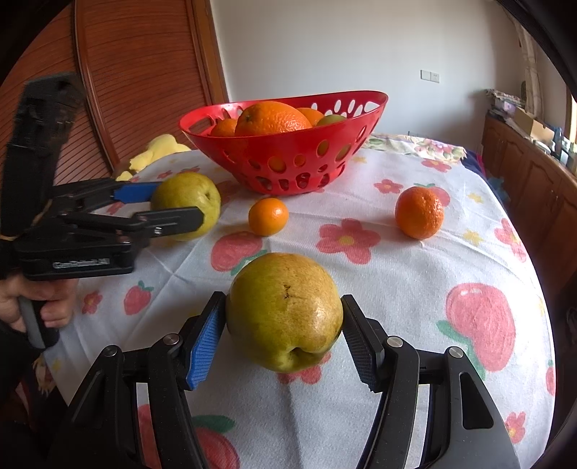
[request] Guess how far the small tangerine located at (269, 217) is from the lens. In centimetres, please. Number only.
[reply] 18.5
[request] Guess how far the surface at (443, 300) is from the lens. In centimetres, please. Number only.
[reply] 12.6
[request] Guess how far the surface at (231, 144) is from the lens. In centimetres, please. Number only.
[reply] 16.4
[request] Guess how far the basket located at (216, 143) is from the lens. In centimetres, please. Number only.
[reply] 16.8
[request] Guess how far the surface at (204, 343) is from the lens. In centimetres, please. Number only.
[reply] 7.9
